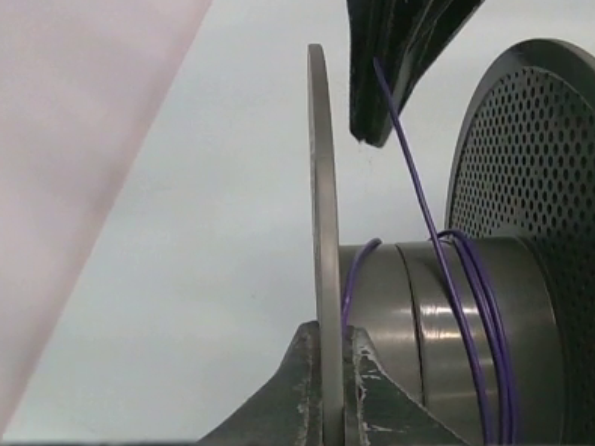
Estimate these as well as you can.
(1) When you look at this photo, can you tell me which of the two, the point at (377, 374) or the point at (14, 202), is positioned farther away from the camera that took it? Answer in JSON.
Solution: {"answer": "point at (14, 202)"}
(2) What's the as-the-crow-flies distance from the point at (62, 279) to the point at (70, 371)? (Unit: inches) Answer in JSON.
Solution: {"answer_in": 4.3}
(3) Give me the depth of the point at (70, 371). (Unit: inches) Answer in JSON.
Solution: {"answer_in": 23.6}
